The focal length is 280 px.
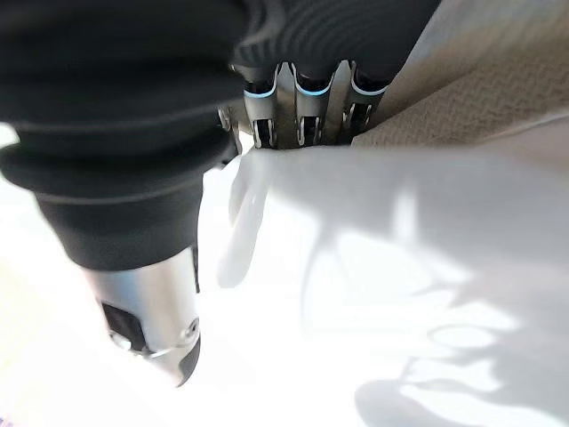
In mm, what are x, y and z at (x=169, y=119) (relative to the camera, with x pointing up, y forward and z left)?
(23, 60, 22)

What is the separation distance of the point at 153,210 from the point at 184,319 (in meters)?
0.043

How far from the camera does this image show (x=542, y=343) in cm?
11.9

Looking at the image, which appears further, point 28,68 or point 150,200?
point 150,200

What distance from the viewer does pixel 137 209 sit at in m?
0.069

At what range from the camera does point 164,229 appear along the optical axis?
0.248ft

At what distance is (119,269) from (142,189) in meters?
0.026

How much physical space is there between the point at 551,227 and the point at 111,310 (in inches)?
5.93

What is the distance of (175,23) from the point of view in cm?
4.8

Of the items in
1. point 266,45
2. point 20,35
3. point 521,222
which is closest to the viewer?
point 20,35

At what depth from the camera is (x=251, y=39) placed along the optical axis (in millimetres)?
64

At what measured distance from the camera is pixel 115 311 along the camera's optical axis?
7.9 cm

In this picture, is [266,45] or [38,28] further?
[266,45]

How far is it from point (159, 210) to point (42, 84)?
0.109 feet

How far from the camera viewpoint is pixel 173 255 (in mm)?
81

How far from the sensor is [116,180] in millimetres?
62

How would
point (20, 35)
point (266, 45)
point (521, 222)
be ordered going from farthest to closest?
point (521, 222), point (266, 45), point (20, 35)

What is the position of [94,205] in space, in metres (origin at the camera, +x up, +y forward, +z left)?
(0.005, 0.065, 0.041)

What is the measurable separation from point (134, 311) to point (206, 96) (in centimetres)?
6.2

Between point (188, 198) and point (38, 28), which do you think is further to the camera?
point (188, 198)

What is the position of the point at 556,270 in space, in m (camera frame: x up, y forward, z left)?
(-0.017, 0.107, -0.109)

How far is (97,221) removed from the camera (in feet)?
0.224
